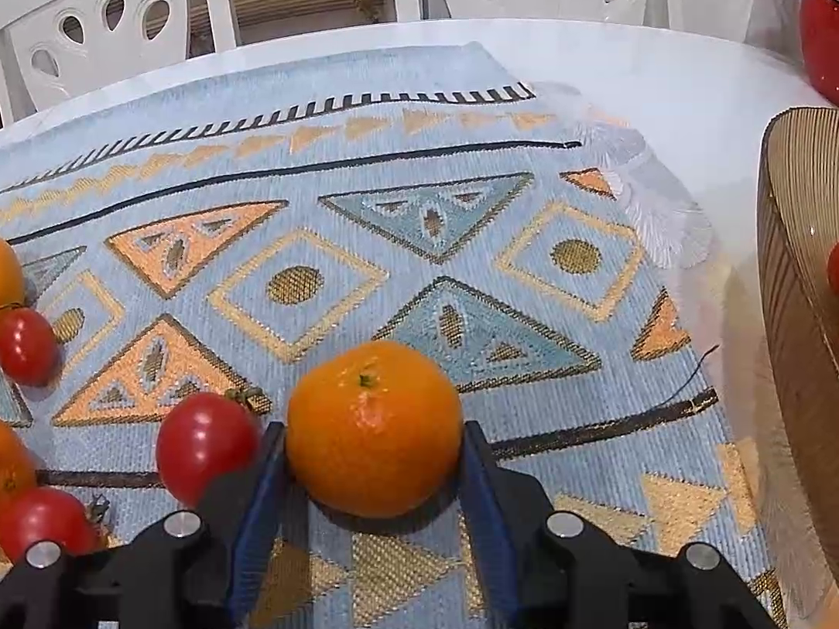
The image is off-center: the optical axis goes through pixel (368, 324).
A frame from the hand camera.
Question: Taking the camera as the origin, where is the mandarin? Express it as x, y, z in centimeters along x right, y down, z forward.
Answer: [0.1, 2.4, 10.0]

